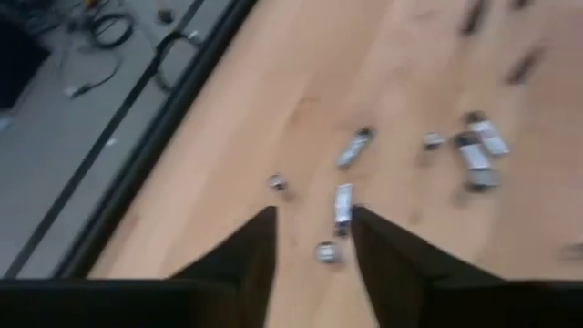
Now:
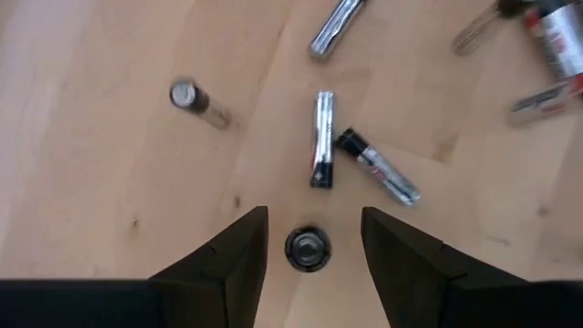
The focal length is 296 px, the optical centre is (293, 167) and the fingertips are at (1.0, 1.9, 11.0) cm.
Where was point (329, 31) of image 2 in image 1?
[347, 154]
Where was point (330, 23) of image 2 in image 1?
[347, 150]
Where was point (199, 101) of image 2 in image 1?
[281, 185]
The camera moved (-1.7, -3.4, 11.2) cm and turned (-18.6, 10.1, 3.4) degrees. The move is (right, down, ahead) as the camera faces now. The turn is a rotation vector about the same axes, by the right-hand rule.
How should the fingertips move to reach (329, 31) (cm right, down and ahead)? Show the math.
Match in image 1: (347, 154)
Lens distortion: small
Corrected for the turn = (347, 154) rotated by (18.6, -10.1, -3.4) degrees = (292, 52)
Parallax in x = 292 - 329 = -37 px
Pixels from centre = 292 - 293 = -1 px
Depth = (focal length * move right - pixels from centre * move ahead) / parallax = (296 * (-1.7) - (-1) * 11.2) / (-37) = (-503.2 - (-11.2)) / (-37) = -492 / (-37) = 13.3 cm
Right of the camera = (x - centre x) * depth / focal length = (329 - 293) * 13.3 / 296 = 1.6 cm
Down from the camera = (y - centre y) * depth / focal length = (31 - 167) * 13.3 / 296 = -6.1 cm
From the fingertips = (right, down, depth) - fingertips = (1.6, -6.1, 13.3) - (1.0, 1.9, 11.0) = (0.6, -8.0, 2.3) cm
Between the fingers? no
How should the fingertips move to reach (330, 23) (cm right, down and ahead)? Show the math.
Match in image 1: (347, 150)
Lens distortion: small
Corrected for the turn = (347, 150) rotated by (18.6, -10.1, -3.4) degrees = (292, 47)
Parallax in x = 292 - 330 = -38 px
Pixels from centre = 292 - 293 = -1 px
Depth = (focal length * move right - pixels from centre * move ahead) / parallax = (296 * (-1.7) - (-1) * 11.2) / (-38) = (-503.2 - (-11.2)) / (-38) = -492 / (-38) = 12.9 cm
Right of the camera = (x - centre x) * depth / focal length = (330 - 293) * 12.9 / 296 = 1.6 cm
Down from the camera = (y - centre y) * depth / focal length = (23 - 167) * 12.9 / 296 = -6.3 cm
From the fingertips = (right, down, depth) - fingertips = (1.6, -6.3, 12.9) - (1.0, 1.9, 11.0) = (0.6, -8.2, 1.9) cm
Between the fingers? no
